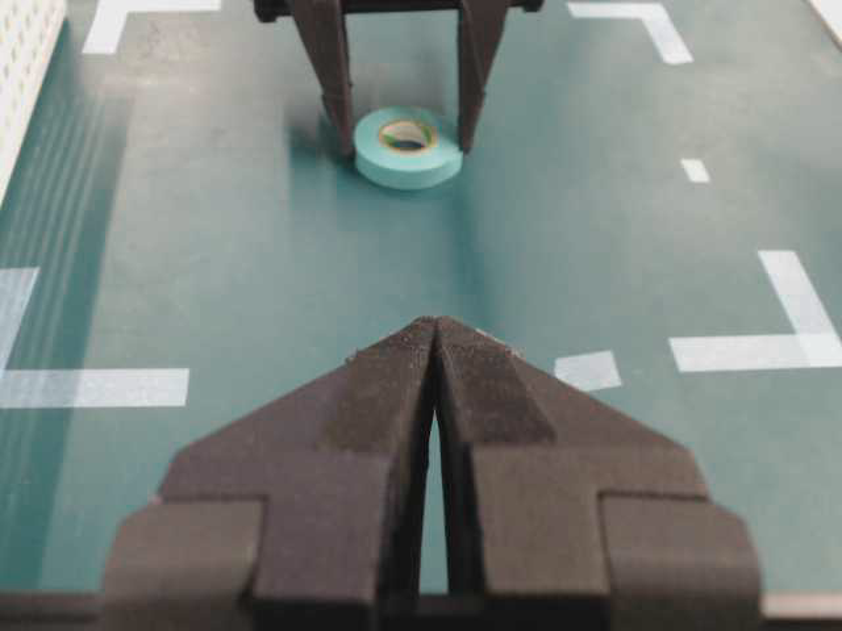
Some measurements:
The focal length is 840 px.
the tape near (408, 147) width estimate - 5 cm
